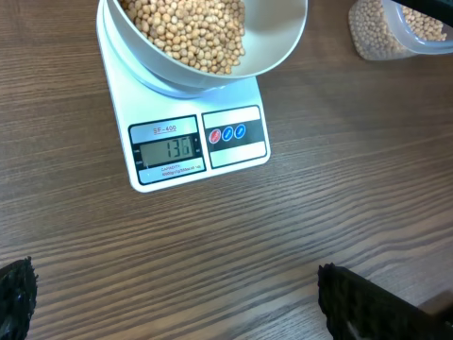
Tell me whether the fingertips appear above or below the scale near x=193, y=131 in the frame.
In the frame, the fingertips are below the scale near x=193, y=131.
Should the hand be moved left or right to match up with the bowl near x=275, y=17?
Right, as far as I can tell.
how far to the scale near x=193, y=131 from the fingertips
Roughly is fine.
21 cm.
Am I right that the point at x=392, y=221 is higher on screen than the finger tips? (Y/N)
Y.
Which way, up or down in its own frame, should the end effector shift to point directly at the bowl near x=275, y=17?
Move the gripper up.
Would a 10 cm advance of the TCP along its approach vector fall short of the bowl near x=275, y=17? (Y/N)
Y.
